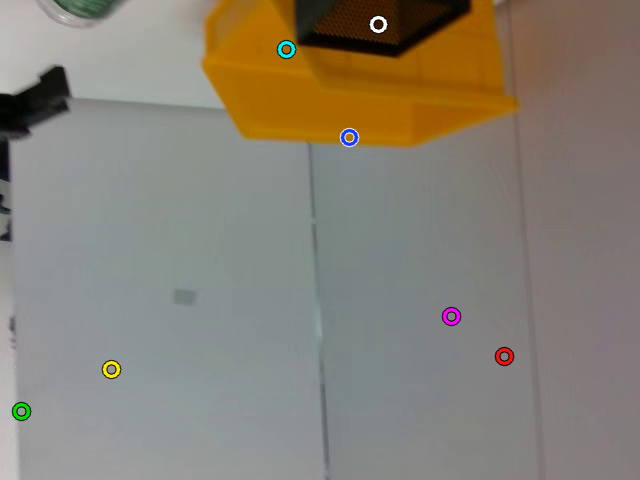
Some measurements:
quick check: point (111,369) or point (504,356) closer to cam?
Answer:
point (504,356)
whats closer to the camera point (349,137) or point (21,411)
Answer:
point (349,137)
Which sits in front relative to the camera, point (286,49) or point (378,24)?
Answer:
point (378,24)
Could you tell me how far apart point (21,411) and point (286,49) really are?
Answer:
0.544 metres
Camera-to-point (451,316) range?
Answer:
0.664 metres
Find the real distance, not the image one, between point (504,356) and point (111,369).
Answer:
0.489 metres
